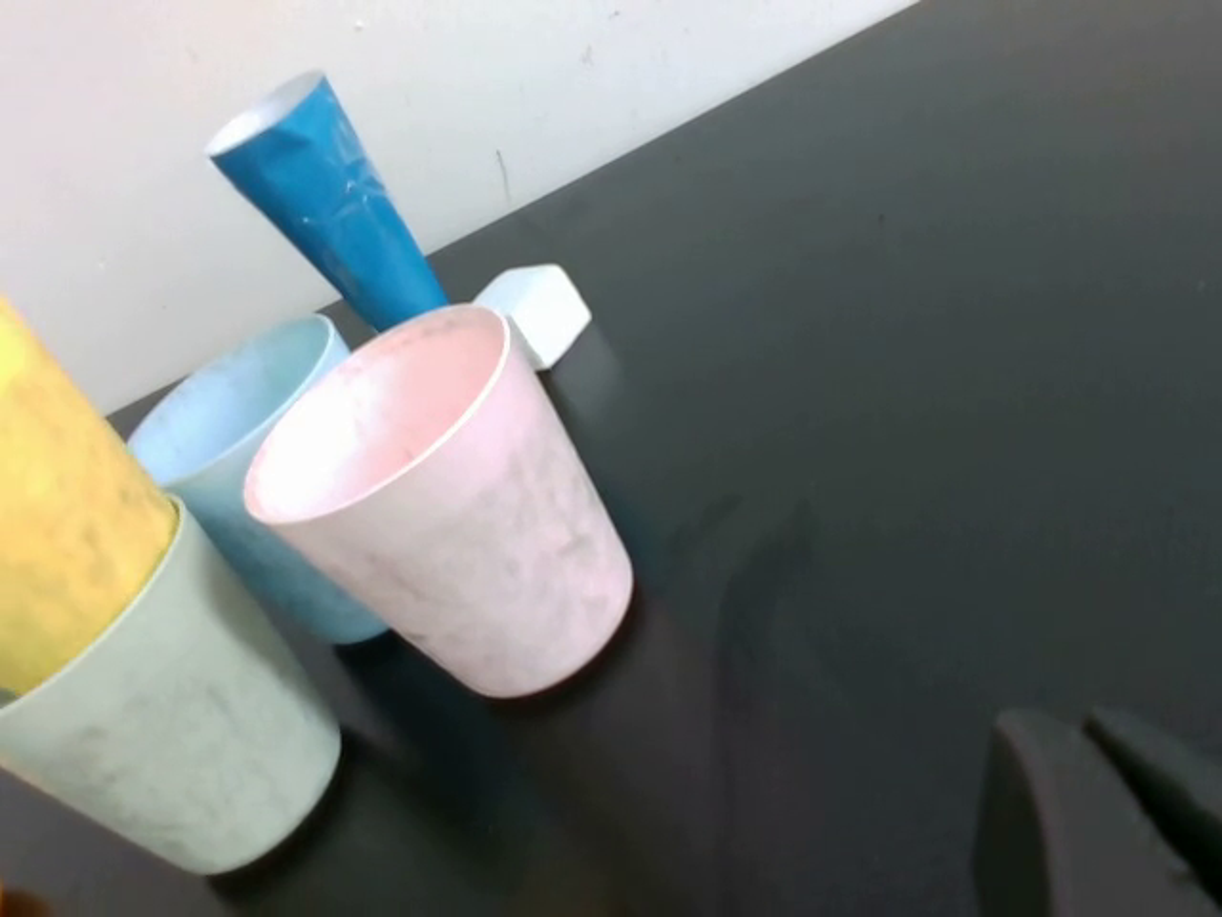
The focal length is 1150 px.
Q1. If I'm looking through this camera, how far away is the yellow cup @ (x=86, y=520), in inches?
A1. 8.8 inches

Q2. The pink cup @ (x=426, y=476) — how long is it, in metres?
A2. 0.089 metres

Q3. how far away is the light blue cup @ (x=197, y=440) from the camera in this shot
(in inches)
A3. 12.0 inches

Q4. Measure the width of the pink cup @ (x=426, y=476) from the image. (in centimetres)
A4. 5.7 centimetres

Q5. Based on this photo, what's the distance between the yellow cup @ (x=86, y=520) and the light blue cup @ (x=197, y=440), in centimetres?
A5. 8.4 centimetres

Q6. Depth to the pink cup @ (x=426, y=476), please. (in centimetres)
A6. 21.8 centimetres

